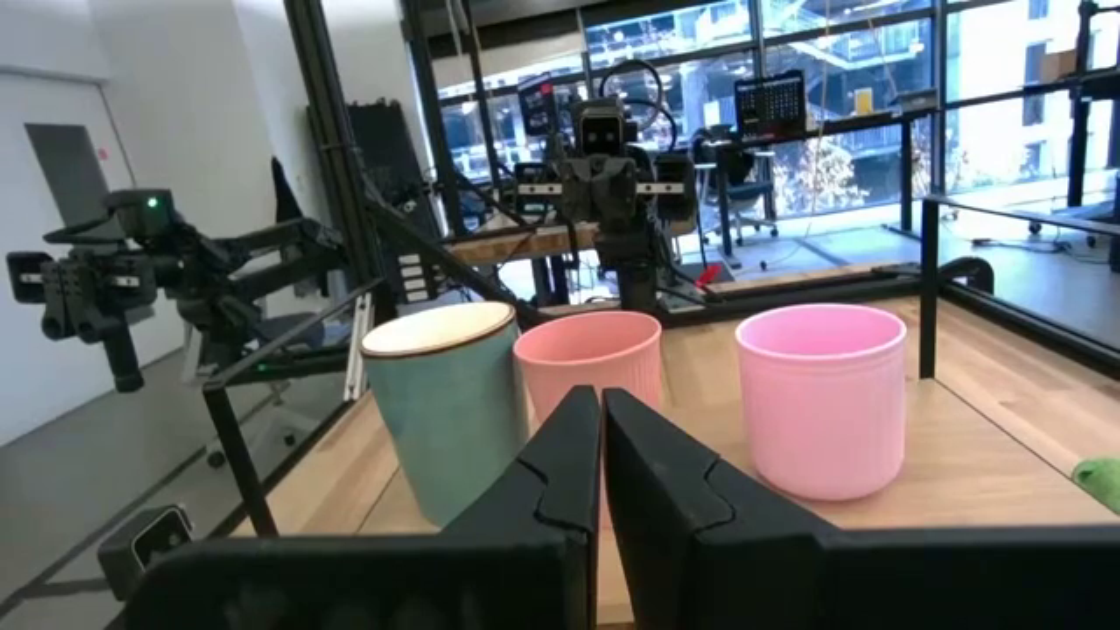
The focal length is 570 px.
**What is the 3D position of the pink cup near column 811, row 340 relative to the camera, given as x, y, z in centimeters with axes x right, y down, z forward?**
(15.5, 1.6, 34.6)

